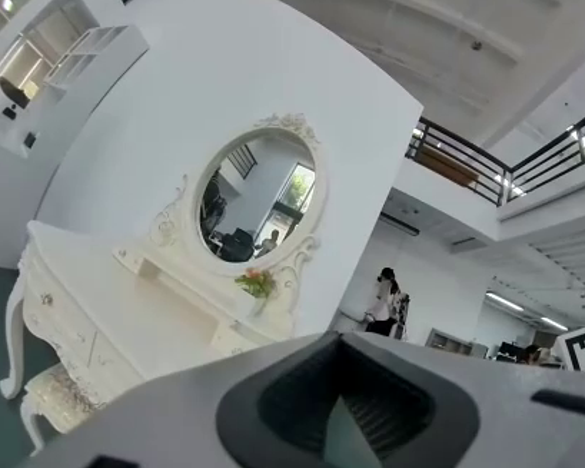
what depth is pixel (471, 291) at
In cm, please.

300 centimetres.

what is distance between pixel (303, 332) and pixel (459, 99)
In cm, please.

606 centimetres.

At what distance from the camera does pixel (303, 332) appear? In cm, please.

73 centimetres.

